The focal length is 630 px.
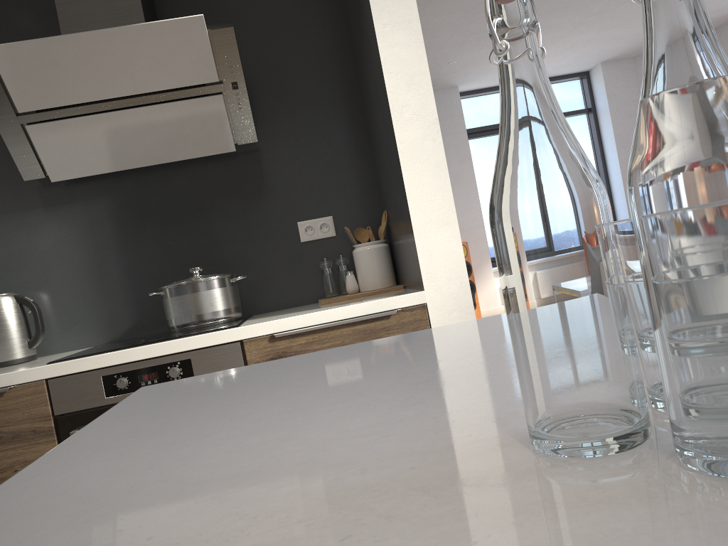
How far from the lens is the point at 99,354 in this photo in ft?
6.42

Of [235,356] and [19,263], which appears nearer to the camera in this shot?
[235,356]

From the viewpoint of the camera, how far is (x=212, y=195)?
2558mm

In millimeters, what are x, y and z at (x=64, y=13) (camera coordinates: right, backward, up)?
(-1048, -2206, 907)

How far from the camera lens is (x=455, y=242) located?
80.5 inches

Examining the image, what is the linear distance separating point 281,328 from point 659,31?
1777 mm

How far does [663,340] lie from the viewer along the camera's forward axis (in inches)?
11.3

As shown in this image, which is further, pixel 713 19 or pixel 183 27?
pixel 713 19

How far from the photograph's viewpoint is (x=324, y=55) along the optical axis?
2.61m

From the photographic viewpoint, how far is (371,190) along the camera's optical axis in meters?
2.62

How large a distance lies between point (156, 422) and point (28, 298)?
1966mm

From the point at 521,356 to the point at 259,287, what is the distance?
229 centimetres

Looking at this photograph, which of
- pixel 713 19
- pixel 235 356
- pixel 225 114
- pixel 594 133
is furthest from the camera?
pixel 594 133

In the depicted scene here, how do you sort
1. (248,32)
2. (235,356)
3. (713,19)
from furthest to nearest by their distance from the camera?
(713,19)
(248,32)
(235,356)

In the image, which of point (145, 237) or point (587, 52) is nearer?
point (145, 237)

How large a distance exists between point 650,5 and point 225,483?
355mm

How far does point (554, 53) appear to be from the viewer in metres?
7.47

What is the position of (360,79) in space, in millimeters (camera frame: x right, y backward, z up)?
(-13, -2519, 774)

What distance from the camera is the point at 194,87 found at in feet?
7.61

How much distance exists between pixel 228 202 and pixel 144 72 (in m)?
0.58

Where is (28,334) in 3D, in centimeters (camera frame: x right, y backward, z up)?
(-124, -233, -23)

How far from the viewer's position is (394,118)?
2.03m

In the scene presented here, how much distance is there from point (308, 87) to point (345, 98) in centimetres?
16
